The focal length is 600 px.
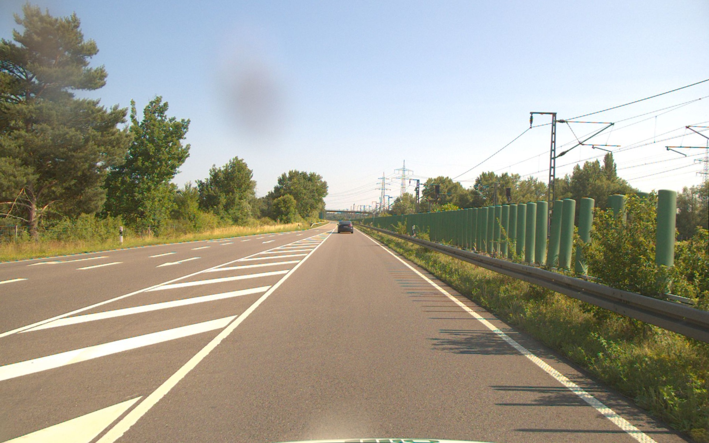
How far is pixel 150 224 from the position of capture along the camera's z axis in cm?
4051

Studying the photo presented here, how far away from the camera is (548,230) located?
11821 millimetres

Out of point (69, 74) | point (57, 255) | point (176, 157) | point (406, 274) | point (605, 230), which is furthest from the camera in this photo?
point (176, 157)

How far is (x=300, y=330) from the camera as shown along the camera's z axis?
27.2ft

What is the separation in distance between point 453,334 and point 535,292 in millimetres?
3936

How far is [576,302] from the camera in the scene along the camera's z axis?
980cm

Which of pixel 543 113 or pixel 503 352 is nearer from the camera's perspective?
pixel 503 352

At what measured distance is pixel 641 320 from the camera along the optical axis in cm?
758

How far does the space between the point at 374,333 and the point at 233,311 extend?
9.60 feet

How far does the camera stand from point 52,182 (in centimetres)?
3435

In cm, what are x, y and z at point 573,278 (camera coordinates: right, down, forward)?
(326, 88, 914)

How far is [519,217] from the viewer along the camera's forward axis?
43.3 ft

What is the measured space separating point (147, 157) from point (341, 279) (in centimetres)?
2838

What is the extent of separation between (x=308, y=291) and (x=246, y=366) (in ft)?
21.3

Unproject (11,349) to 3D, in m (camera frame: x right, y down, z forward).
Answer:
(-4.10, 1.47, 7.00)

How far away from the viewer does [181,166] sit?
139 ft

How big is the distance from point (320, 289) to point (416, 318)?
412 cm

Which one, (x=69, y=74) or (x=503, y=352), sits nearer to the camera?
(x=503, y=352)

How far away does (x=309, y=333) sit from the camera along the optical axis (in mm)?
8098

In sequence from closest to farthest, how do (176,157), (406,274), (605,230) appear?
1. (605,230)
2. (406,274)
3. (176,157)

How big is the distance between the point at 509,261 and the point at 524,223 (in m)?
1.00

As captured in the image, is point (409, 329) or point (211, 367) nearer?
point (211, 367)

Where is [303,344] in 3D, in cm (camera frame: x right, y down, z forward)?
(-70, 148, 732)
